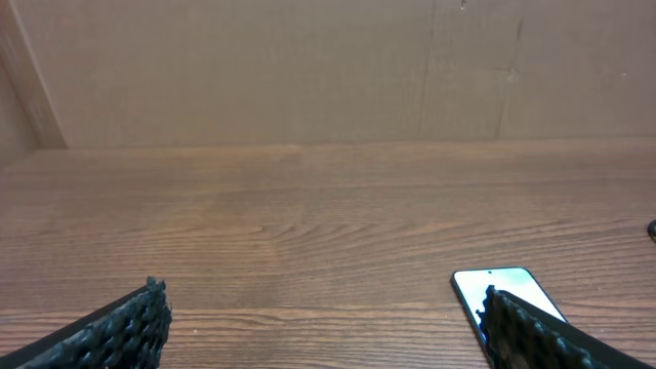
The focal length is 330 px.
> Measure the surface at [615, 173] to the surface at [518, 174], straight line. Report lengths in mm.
about 144 mm
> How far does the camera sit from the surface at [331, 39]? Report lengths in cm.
about 54.6 cm
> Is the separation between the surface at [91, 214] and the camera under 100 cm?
yep
